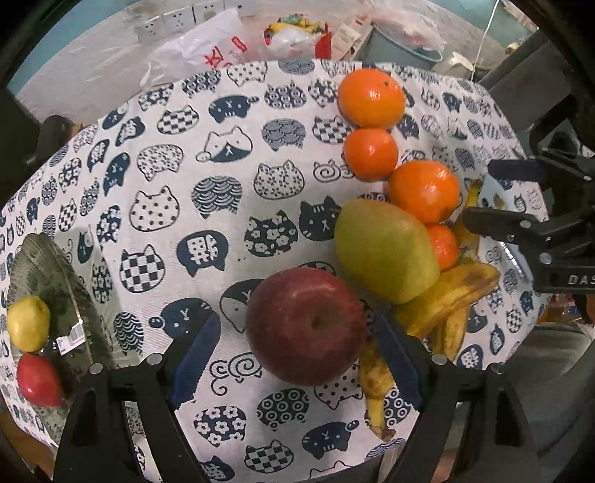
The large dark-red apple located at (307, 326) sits 11.0 cm from the camera.
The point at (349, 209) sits 15.0 cm from the camera.
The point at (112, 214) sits 14.0 cm from the camera.
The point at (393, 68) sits 20.2 cm from the camera.
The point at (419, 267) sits 12.5 cm from the camera.
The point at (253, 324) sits 11.3 cm from the camera.
